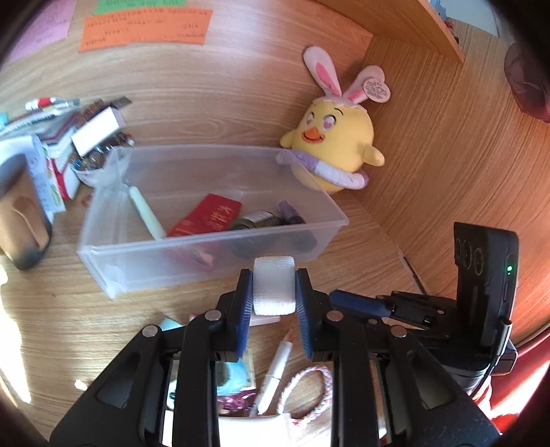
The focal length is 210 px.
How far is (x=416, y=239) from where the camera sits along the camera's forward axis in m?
0.312

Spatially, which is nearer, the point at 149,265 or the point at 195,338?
the point at 195,338

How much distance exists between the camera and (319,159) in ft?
1.052

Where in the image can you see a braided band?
(309, 389)

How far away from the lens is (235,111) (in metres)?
0.341

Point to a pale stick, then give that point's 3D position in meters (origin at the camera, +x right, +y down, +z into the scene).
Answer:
(148, 213), at (-0.152, -0.010, 0.220)

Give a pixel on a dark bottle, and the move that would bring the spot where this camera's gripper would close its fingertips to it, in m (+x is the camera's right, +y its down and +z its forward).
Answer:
[261, 220], offset (-0.014, -0.036, 0.089)

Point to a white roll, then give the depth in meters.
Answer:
(274, 285), 0.121 meters

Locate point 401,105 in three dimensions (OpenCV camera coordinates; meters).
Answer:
(0.230, -0.214, 0.291)

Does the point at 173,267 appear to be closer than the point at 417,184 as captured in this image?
Yes

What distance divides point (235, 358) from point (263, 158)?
287 millimetres

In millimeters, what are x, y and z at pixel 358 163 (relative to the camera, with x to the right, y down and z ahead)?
(139, -98, 324)

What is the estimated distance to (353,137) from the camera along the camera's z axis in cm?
30.1

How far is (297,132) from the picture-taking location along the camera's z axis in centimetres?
36.2

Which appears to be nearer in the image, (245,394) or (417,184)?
(245,394)

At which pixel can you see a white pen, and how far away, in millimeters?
[275, 371], 155 millimeters

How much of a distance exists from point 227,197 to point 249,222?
12.1cm

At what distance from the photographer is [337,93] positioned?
1.080 feet

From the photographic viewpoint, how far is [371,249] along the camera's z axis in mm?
322

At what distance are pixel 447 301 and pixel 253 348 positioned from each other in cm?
19.3

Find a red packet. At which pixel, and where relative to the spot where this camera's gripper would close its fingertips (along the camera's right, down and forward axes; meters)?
[206,217], offset (-0.085, -0.041, 0.122)

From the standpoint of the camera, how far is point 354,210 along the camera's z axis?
15.38 inches

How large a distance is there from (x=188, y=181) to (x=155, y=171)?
5.4 centimetres
